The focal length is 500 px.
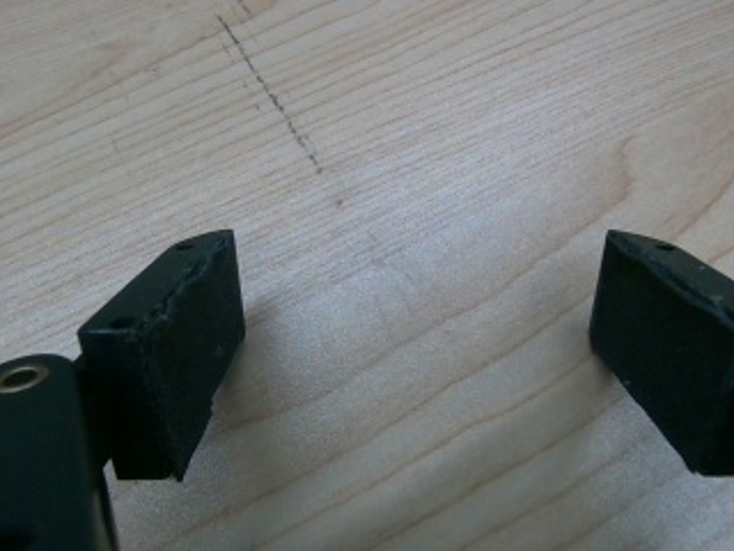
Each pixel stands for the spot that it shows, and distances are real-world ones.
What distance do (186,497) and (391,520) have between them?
3.8 centimetres

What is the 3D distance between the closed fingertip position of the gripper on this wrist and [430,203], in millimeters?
18

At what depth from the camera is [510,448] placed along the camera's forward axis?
95 millimetres

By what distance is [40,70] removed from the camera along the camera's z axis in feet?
0.452

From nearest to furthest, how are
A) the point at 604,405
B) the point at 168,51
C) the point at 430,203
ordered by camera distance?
the point at 604,405 → the point at 430,203 → the point at 168,51

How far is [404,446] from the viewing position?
0.315 ft

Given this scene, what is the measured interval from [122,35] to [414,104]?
8.5cm

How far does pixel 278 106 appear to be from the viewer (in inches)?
5.19

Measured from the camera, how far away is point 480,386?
3.96 inches

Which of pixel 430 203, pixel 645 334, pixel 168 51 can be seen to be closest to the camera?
pixel 645 334

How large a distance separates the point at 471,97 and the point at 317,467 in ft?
0.327

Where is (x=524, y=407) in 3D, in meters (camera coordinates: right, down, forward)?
(0.032, 0.026, 0.099)

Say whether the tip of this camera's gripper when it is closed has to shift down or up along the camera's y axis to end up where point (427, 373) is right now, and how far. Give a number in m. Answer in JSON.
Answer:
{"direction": "down", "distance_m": 0.025}

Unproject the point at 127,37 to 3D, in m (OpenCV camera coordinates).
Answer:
(-0.068, -0.067, 0.142)

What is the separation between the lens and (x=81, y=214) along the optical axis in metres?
0.119

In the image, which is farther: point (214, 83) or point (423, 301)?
point (214, 83)

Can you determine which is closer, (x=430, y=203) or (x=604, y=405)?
(x=604, y=405)

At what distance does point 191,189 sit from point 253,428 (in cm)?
5.9

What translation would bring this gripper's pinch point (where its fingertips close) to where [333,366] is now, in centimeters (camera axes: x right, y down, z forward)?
(-1.6, 2.3, -0.4)

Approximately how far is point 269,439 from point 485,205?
0.071 m

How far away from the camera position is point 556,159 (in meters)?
0.124

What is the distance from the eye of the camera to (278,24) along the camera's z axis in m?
0.144

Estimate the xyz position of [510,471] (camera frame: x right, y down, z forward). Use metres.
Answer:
(0.027, 0.037, 0.094)

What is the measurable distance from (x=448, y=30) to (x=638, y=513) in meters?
0.129

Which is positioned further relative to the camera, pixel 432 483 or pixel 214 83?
pixel 214 83

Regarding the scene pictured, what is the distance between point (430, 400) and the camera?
10.0 cm

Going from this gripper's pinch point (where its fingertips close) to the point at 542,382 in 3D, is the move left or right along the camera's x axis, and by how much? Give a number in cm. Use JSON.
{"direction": "right", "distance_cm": 2.7}
